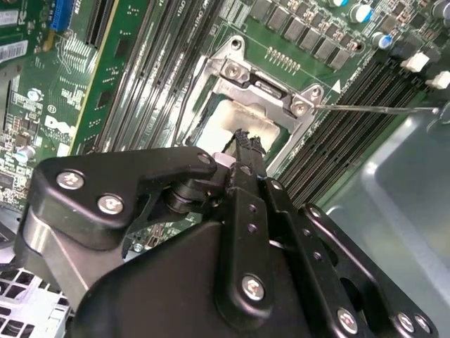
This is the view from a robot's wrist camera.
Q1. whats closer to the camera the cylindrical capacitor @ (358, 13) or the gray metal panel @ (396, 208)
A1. cylindrical capacitor

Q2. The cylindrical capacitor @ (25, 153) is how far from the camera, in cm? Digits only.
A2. 18.1

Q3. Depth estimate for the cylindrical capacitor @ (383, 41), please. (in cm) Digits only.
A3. 14.7

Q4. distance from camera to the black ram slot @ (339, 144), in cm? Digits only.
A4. 18.7

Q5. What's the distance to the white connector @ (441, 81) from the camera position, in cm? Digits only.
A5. 14.8

